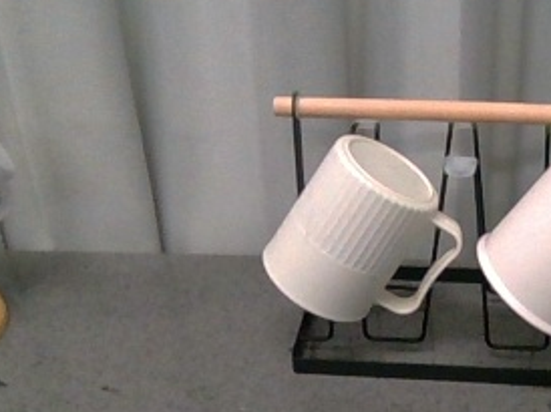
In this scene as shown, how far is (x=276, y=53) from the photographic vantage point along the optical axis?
0.63 metres

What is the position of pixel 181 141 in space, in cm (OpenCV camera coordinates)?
(-7.5, -5.3, 69.8)

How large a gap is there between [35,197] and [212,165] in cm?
15.8

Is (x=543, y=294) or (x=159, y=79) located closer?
(x=543, y=294)

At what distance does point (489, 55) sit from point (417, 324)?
223mm

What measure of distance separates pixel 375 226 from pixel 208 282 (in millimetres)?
241

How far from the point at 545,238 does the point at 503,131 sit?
4.94 inches

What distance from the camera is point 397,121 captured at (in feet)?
1.84

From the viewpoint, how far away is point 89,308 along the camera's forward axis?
66.2cm

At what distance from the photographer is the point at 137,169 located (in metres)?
0.71

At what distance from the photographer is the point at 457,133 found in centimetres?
55.3

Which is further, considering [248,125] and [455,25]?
[248,125]

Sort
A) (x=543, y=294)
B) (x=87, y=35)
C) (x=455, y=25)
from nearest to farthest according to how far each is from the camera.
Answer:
(x=543, y=294) → (x=455, y=25) → (x=87, y=35)

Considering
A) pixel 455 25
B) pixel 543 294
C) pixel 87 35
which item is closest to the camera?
pixel 543 294

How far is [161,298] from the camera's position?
26.29 inches

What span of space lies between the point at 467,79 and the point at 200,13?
0.689 feet

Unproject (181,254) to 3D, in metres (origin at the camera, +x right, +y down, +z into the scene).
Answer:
(-0.081, 0.044, 0.739)

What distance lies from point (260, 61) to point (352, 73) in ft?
0.25

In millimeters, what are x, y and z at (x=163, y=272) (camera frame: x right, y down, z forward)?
(-93, 58, 705)

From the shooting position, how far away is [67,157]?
0.70 metres

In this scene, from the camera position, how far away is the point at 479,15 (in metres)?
0.60

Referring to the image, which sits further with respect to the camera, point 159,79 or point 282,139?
point 159,79

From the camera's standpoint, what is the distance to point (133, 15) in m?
0.66
